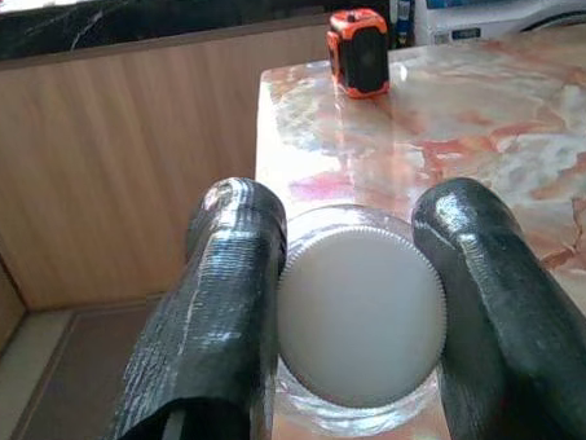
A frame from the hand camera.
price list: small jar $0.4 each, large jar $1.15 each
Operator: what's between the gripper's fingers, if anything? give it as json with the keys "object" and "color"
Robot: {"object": "round container with a lid", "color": "white lid, clear sides"}
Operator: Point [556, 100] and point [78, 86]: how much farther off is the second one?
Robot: 23.1in
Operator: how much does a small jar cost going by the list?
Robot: $0.4 each
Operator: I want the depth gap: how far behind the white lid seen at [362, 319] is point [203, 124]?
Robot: 43.1in
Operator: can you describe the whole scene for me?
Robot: two dark gripper fingers sit on either side of a clear round container with a white lid, over a shiny marbled surface in cream, pink and orange tones. a boxy orange and black item stands farther back on the same surface. there's a wood-look panel on the left and part of something white at the top right.
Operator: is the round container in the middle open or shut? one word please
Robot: shut
